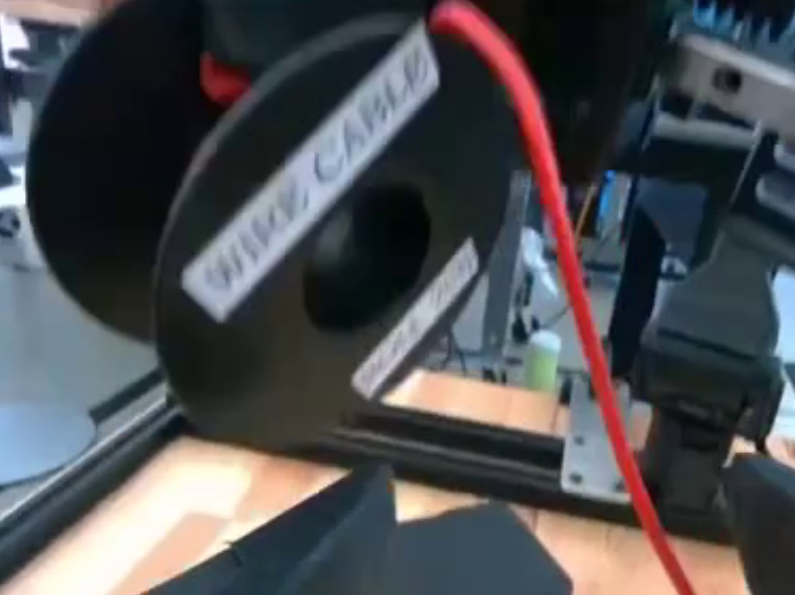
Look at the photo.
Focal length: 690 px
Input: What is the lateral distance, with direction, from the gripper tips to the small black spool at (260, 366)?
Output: left by 1.7 inches
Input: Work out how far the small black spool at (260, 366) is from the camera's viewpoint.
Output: about 3.8 inches
